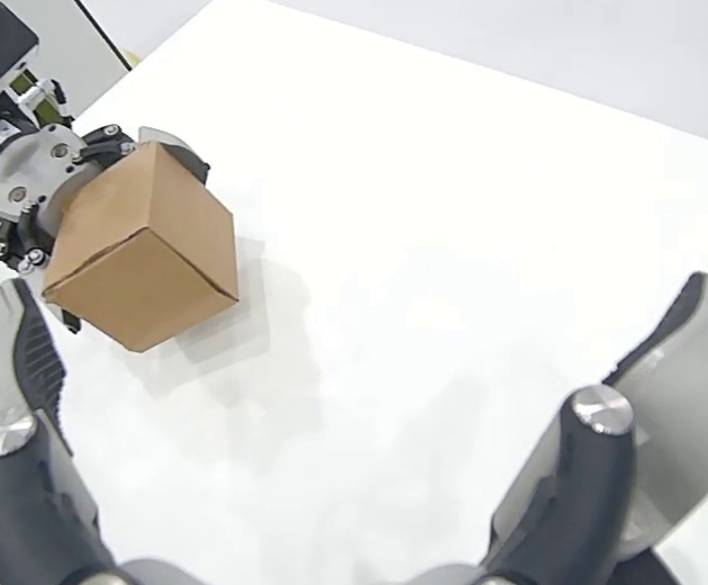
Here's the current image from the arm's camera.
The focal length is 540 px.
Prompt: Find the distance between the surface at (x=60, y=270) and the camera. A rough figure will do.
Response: About 294 mm

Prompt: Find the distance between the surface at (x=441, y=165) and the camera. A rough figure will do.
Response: About 378 mm

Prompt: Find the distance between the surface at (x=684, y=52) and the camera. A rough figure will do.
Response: About 1095 mm

